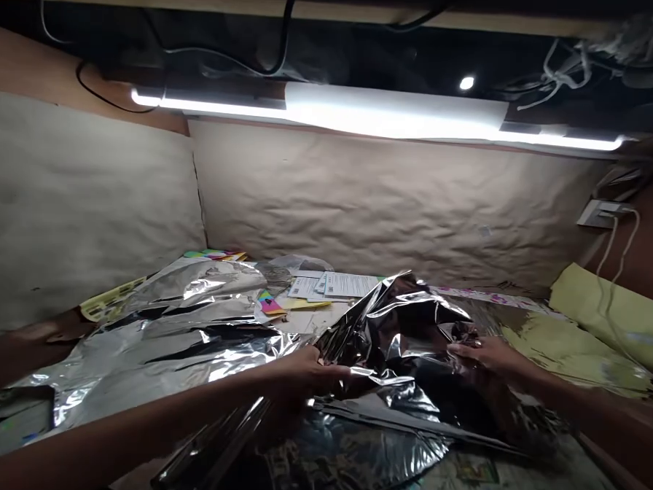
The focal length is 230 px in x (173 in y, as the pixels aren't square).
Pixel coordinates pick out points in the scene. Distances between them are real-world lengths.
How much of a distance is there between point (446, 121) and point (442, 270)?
1.772ft

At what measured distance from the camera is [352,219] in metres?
0.670

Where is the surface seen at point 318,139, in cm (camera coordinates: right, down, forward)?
(-1.7, -35.1, 59.2)

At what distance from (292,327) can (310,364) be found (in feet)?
0.643

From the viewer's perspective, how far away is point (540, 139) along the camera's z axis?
343 mm

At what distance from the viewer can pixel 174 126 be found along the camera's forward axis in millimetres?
595

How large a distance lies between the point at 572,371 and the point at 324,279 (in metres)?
0.680

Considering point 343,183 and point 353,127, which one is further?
point 343,183

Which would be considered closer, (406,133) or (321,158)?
(406,133)

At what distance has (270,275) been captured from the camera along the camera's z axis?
73.9 centimetres

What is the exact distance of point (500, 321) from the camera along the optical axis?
546 mm

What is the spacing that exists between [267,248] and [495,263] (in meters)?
0.741

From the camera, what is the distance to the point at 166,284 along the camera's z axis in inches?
25.72

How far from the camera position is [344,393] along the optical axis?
0.344 metres

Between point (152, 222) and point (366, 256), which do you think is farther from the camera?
point (366, 256)

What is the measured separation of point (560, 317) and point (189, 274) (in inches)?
43.76

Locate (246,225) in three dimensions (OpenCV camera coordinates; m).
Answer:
(-0.247, -0.081, 0.767)

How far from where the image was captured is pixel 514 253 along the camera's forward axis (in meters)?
0.627

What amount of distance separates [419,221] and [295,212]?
1.212ft

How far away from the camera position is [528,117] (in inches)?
13.25

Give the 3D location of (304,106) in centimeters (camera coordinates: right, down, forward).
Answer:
(-3.4, -30.7, 40.1)
